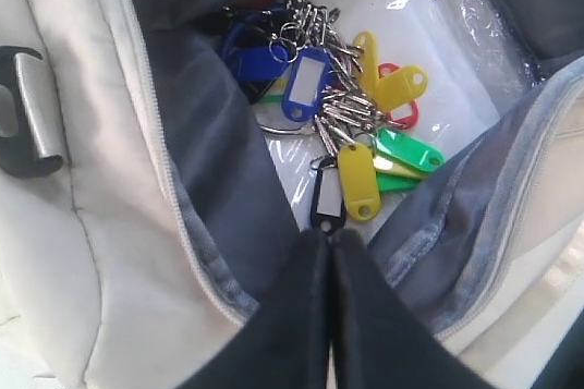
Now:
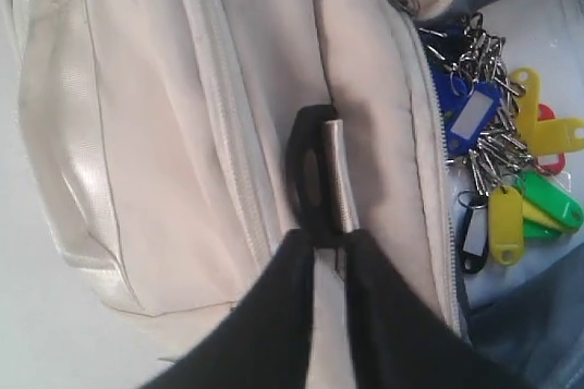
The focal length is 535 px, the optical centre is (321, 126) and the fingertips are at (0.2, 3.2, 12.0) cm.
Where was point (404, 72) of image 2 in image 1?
[101, 9]
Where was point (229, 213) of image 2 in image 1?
out of view
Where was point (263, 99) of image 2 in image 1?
out of view
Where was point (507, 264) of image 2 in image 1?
[365, 219]
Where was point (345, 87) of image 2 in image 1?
[48, 32]
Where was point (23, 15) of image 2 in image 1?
out of view
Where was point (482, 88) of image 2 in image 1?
[308, 53]
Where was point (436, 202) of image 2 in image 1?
[146, 121]
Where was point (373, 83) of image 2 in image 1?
[67, 22]
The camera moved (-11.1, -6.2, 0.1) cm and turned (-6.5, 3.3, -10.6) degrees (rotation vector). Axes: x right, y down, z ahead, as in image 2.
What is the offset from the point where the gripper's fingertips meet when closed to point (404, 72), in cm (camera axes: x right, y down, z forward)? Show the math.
Match in image 1: (101, 9)
Lens distortion: small
With the camera's turn undone = (101, 9) rotated by (6.5, -3.3, 10.6) degrees = (88, -105)
Shift in x = 88 - 404 = -316 px
Pixels from centre = 88 - 321 = -233 px
Depth = (focal length · move right - pixels from centre · move ahead) / shift = (535 · (-11.1) - (-233) · 0.1) / (-316) = (-5938.5 - (-23.3)) / (-316) = -5915.2 / (-316) = 18.7 cm
Right of the camera = (x - centre x) · depth / focal length = (404 - 321) · 18.7 / 535 = 2.9 cm
Down from the camera = (y - centre y) · depth / focal length = (72 - 126) · 18.7 / 535 = -1.9 cm
From the fingertips = (right, down, depth) - fingertips = (2.9, -1.9, 18.7) - (0.2, 3.2, 12.0) = (2.7, -5.1, 6.7) cm
Between the fingers? no
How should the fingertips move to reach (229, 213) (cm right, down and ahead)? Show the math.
Match in image 1: out of view, so can't triangulate
Depth ≈ 17.3 cm
Right of the camera = (x - centre x) · depth / focal length = (229 - 321) · 17.3 / 535 = -3.0 cm
Down from the camera = (y - centre y) · depth / focal length = (213 - 126) · 17.3 / 535 = 2.8 cm
From the fingertips = (right, down, depth) - fingertips = (-3.0, 2.8, 17.3) - (0.2, 3.2, 12.0) = (-3.2, -0.4, 5.3) cm
Between the fingers? no
